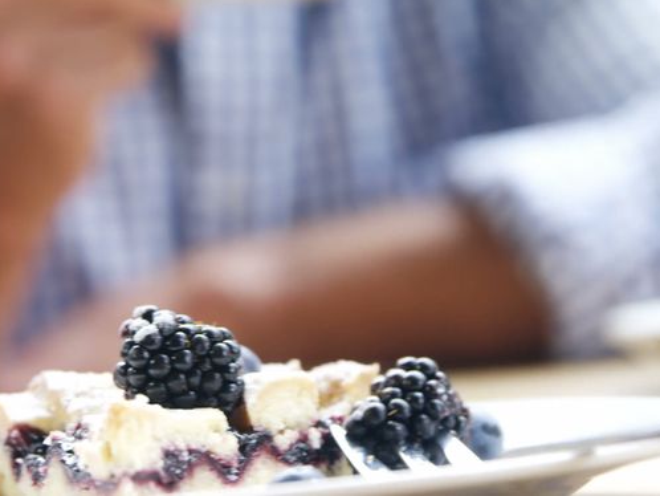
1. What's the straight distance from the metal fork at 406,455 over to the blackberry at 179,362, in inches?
approximately 2.0 inches
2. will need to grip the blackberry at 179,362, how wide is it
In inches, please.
approximately 0.7 inches
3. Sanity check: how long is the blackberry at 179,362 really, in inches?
approximately 1.1 inches
